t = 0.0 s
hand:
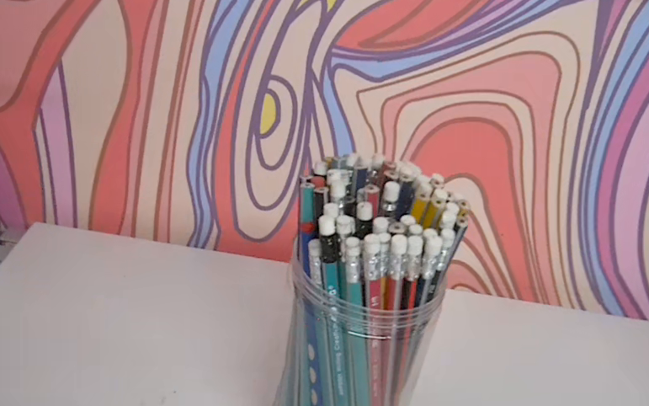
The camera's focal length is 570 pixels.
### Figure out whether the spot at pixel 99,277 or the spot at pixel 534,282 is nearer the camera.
The spot at pixel 99,277

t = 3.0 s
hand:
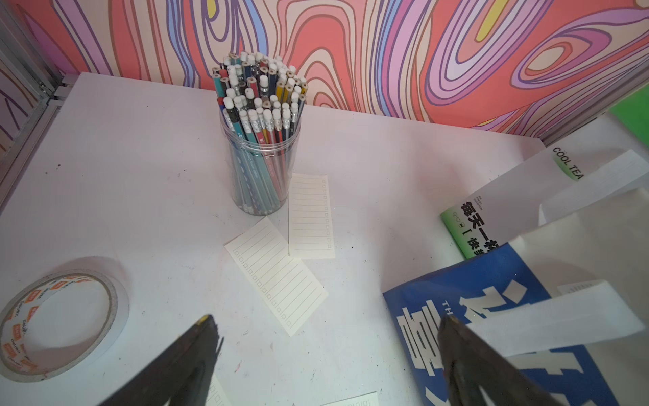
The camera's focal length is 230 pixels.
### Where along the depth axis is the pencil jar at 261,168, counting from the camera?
About 25.4 cm

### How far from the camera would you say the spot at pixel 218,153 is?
About 37.4 cm

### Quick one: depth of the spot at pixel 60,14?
About 31.5 cm

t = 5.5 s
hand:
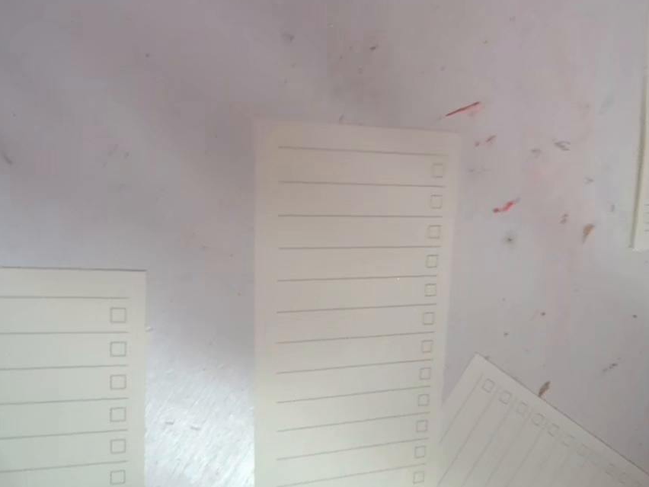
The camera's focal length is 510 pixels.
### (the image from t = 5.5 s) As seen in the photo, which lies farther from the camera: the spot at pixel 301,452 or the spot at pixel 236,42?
The spot at pixel 301,452

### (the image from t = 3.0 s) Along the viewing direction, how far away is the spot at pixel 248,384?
About 25.1 cm

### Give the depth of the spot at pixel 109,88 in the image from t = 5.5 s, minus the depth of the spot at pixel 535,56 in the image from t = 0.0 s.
-33.6 cm

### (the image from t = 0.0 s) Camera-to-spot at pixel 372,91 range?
About 49.5 cm

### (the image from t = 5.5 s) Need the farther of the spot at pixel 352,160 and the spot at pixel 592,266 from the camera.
The spot at pixel 592,266

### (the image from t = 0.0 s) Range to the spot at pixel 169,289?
About 48.2 cm

